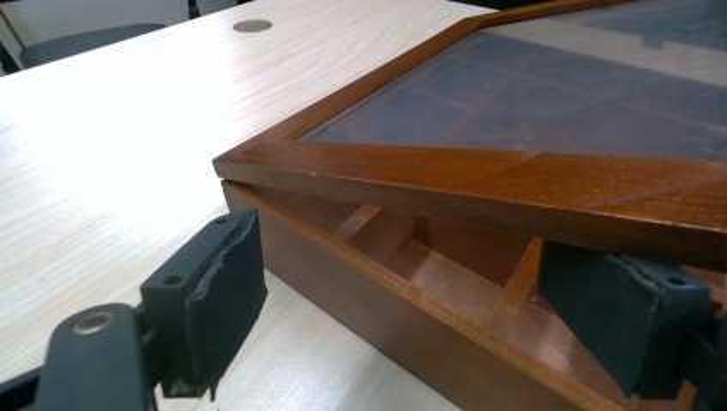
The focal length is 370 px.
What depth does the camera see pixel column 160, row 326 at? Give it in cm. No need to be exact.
6 centimetres
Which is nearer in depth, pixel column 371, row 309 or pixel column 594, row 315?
pixel column 594, row 315
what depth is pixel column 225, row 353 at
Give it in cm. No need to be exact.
8 centimetres
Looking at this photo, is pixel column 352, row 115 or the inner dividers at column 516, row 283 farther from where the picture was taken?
pixel column 352, row 115
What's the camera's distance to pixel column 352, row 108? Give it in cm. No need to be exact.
22 centimetres
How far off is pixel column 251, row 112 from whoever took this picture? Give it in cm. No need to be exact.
32 centimetres
